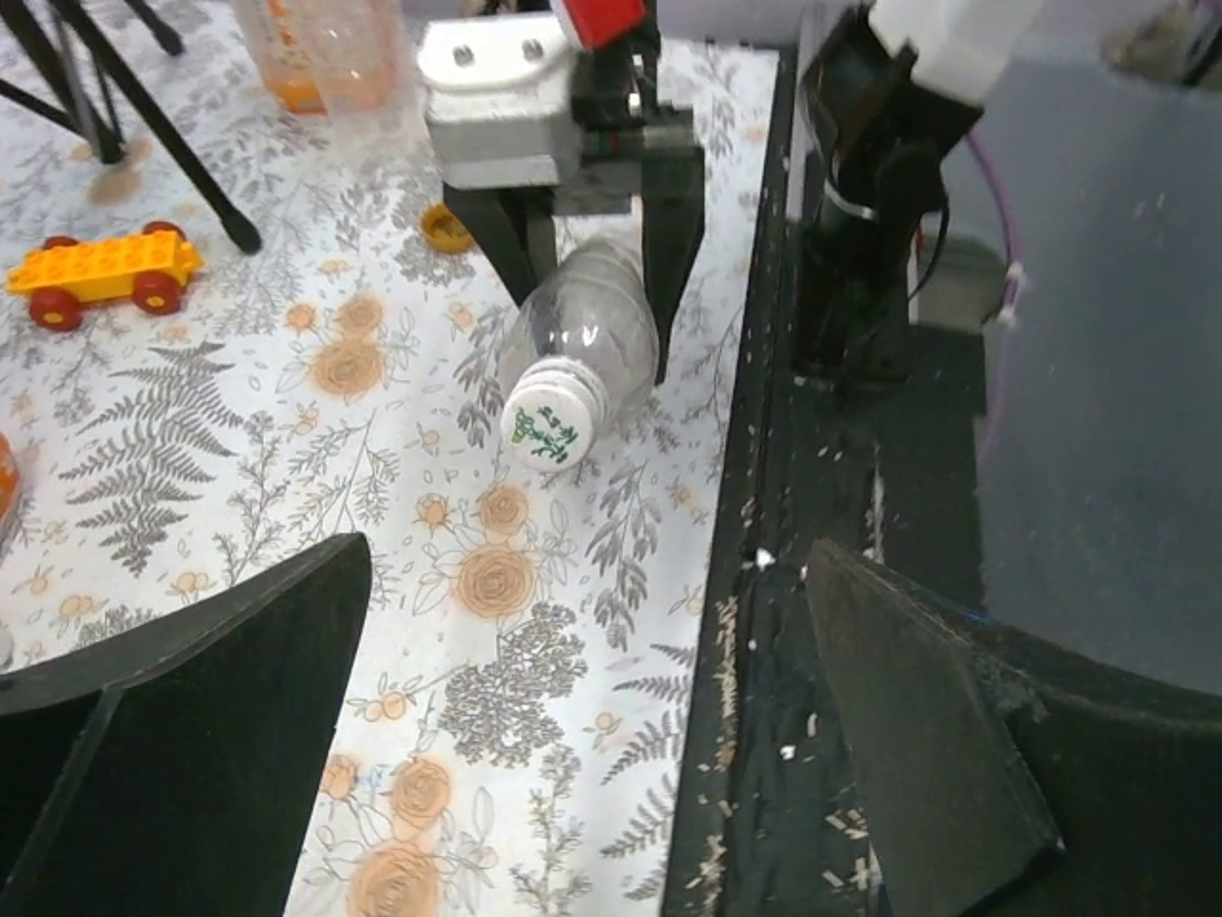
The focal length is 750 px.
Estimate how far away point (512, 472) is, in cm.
42.2
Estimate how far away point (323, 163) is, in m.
0.556
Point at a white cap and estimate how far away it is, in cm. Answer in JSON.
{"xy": [554, 415], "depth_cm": 22.5}
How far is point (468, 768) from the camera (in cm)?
34.6
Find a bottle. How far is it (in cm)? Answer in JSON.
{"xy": [579, 352], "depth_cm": 24.9}
